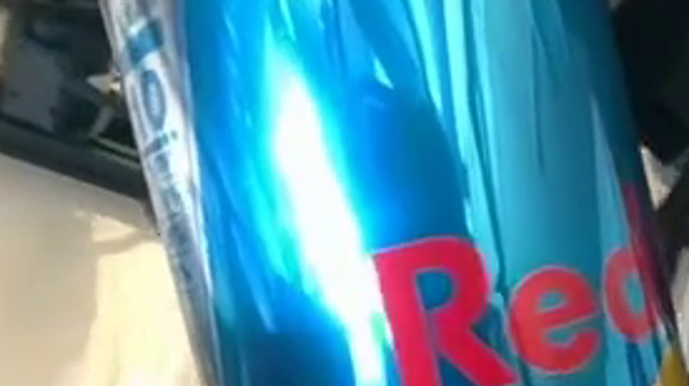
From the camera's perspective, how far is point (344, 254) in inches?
2.74

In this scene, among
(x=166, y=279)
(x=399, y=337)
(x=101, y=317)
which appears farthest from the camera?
(x=166, y=279)

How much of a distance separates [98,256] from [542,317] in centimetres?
37.0

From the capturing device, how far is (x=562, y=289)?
0.069 m

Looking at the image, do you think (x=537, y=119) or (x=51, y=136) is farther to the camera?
(x=51, y=136)

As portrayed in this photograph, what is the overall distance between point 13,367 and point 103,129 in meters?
0.167

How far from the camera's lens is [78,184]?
456mm

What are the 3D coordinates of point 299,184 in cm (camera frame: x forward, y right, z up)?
(7.1, -0.4, 0.1)

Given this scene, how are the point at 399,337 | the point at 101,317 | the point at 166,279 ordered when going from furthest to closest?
1. the point at 166,279
2. the point at 101,317
3. the point at 399,337

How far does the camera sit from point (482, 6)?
7.1 cm

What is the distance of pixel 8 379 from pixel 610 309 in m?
0.304

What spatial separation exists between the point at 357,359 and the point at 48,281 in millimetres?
341

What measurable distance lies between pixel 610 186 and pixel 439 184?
16mm

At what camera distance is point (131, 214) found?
454 millimetres

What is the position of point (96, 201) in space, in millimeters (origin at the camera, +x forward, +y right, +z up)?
(449, -132, -6)

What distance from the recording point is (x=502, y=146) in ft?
0.229

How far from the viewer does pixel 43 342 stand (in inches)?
13.67

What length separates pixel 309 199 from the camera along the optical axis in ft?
0.233

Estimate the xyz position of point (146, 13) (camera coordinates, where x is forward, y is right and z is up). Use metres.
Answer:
(0.079, -0.018, 0.017)

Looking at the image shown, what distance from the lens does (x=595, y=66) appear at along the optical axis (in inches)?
2.95

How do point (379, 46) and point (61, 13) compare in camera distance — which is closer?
point (379, 46)

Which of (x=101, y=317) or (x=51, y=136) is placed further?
(x=51, y=136)
